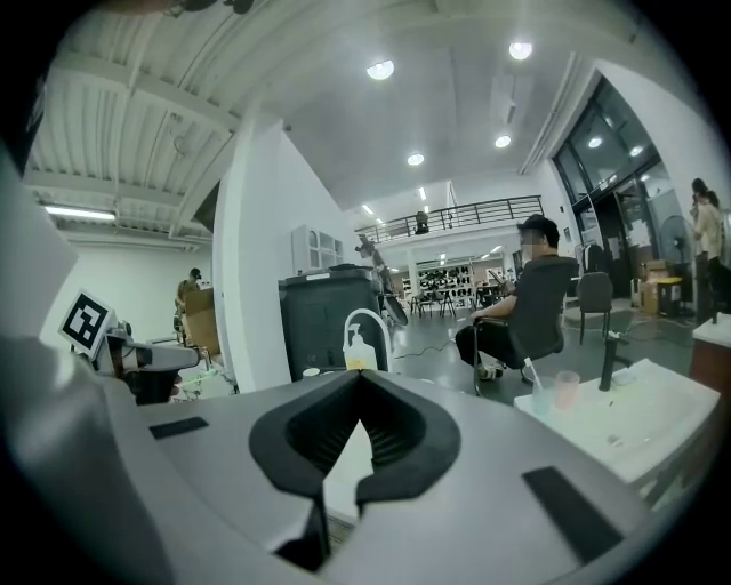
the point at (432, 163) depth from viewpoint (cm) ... 458
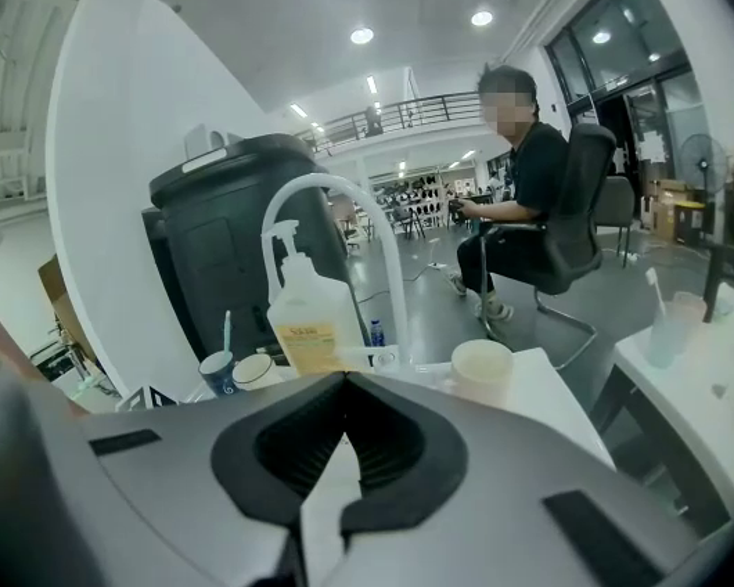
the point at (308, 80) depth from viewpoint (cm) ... 341
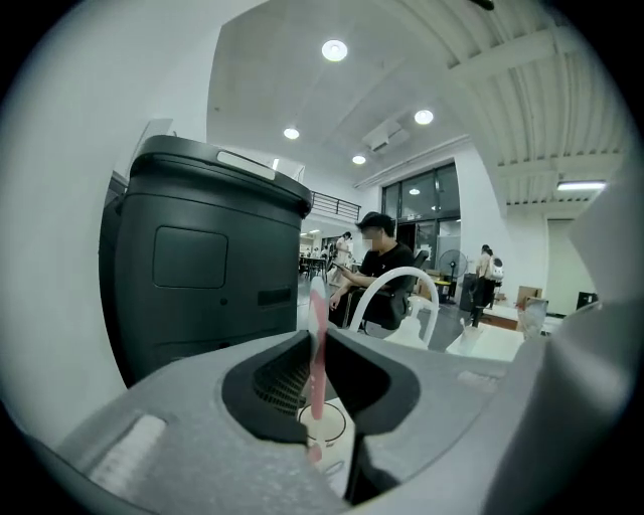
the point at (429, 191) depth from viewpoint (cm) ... 436
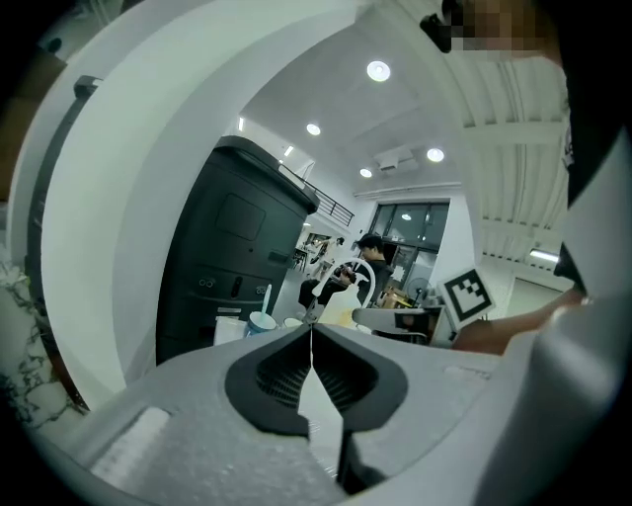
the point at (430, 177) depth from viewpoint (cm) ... 410
